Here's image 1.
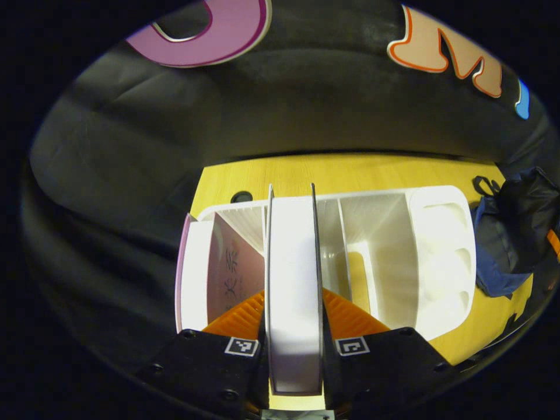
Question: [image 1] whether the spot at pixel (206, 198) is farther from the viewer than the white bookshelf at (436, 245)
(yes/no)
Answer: Yes.

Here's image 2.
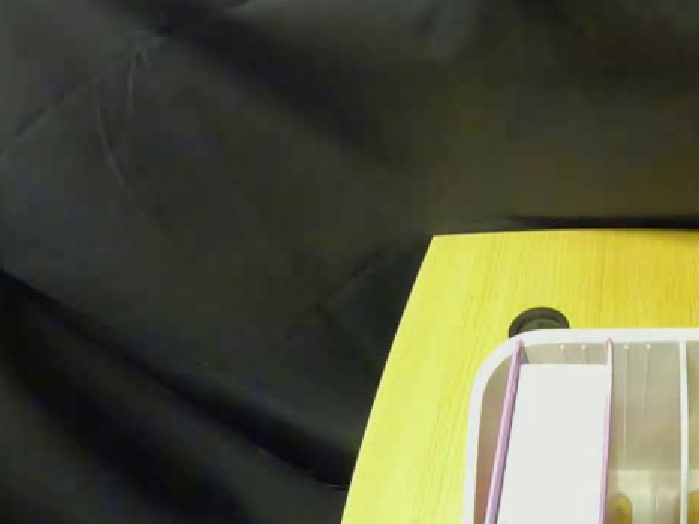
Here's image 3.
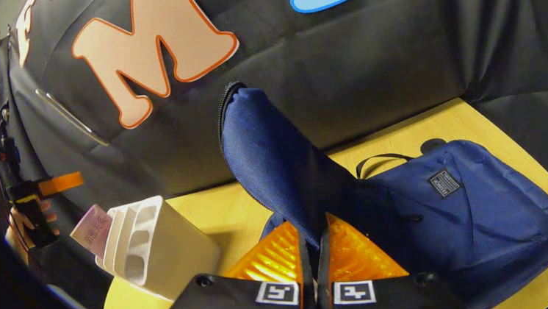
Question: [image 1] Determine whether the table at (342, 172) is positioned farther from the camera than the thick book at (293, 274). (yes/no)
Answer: Yes.

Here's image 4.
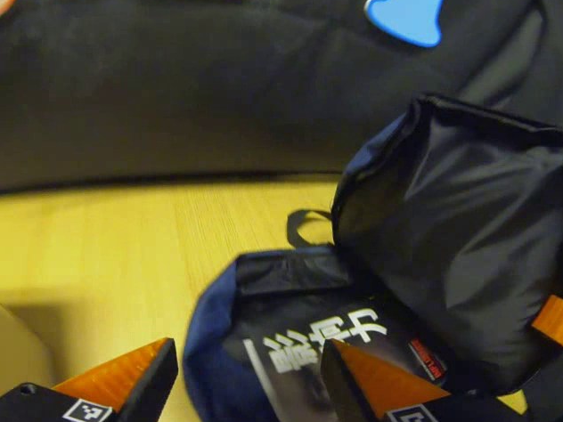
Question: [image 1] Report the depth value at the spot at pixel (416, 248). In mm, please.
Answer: 167mm.

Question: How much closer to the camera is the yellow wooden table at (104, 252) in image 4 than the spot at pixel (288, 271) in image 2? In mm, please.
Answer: 185mm.

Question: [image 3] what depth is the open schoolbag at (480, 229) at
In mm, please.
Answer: 191mm.

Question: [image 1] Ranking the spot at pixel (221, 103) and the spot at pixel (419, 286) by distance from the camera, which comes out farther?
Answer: The spot at pixel (221, 103).

